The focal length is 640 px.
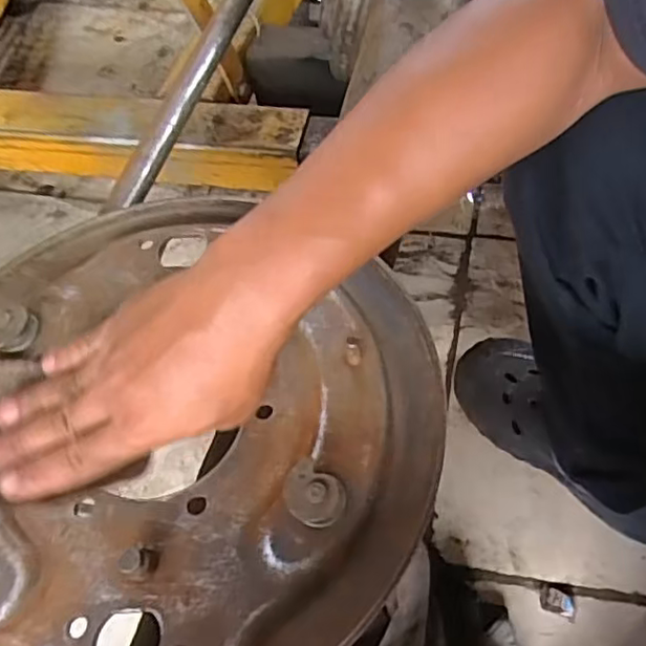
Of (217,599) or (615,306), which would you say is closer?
(217,599)

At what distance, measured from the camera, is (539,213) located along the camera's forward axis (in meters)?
0.365

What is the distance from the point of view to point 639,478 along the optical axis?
522 mm

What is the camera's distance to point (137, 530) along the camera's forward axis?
337 millimetres

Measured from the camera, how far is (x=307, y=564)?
1.031 feet

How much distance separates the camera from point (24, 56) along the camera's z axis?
107.1 centimetres

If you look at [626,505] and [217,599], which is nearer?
[217,599]

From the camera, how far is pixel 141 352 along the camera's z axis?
31.5 cm

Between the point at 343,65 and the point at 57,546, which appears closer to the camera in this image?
the point at 57,546

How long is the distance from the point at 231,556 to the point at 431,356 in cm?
14.8

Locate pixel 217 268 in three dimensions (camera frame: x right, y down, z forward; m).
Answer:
(-0.045, -0.025, 0.300)

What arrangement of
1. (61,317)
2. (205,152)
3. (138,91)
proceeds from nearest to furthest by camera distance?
1. (61,317)
2. (205,152)
3. (138,91)

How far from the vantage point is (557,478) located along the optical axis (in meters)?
0.629

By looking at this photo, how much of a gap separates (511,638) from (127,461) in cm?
42.2

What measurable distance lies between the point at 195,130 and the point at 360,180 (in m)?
0.488

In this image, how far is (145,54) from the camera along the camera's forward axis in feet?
3.435

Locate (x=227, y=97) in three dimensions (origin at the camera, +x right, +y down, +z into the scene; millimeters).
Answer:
(-109, -273, 786)

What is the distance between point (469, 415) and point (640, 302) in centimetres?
35.6

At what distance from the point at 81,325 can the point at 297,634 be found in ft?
0.714

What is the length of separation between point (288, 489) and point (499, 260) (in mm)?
535

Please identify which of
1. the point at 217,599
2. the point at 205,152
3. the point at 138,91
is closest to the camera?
the point at 217,599

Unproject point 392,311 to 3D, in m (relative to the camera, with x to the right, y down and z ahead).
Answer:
(0.045, -0.007, 0.387)

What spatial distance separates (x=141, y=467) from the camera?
346 mm
